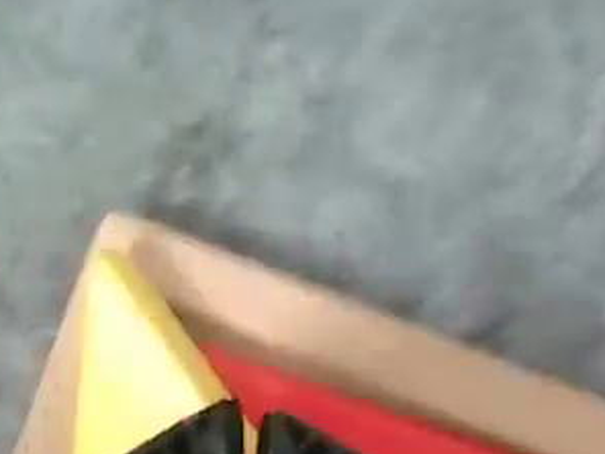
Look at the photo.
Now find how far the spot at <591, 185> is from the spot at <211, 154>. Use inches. I'd say 2.3 in.
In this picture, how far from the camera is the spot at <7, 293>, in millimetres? 147 mm.
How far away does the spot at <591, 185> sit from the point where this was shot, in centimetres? Roughly 13.9 cm from the viewpoint.
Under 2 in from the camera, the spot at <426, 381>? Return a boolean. false
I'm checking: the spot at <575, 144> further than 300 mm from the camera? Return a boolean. false
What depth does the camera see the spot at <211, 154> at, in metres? Estimated at 0.145 m.
